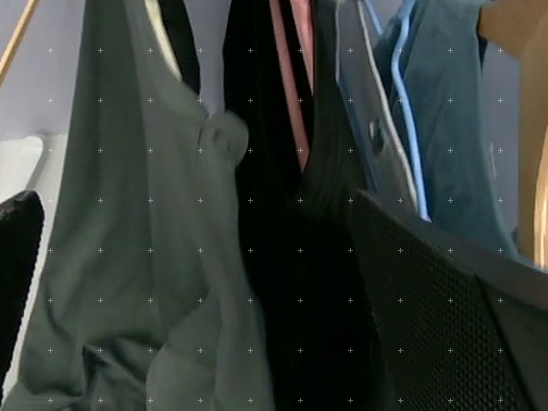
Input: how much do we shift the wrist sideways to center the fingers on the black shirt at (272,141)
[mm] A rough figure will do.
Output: right by 47 mm
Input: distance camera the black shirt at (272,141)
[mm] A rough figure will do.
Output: about 343 mm
